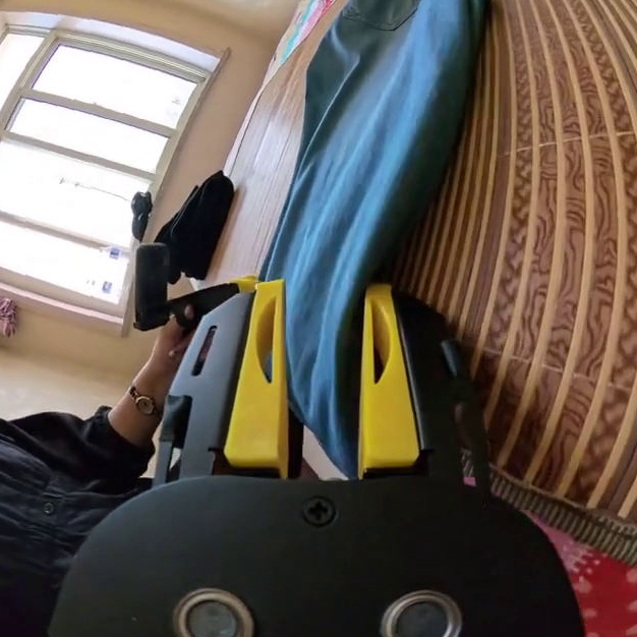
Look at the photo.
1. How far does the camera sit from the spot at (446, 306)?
About 110 mm from the camera.
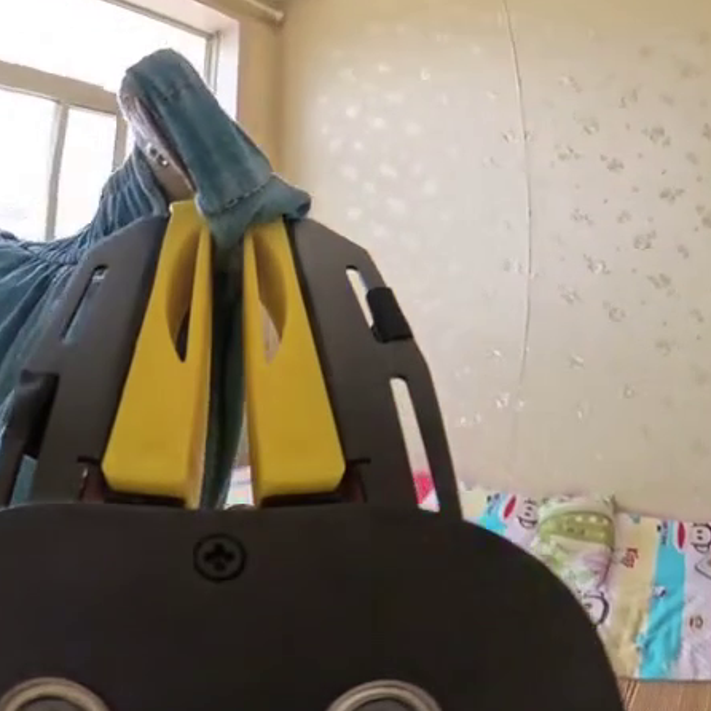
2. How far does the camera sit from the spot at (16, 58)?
About 1058 mm from the camera.
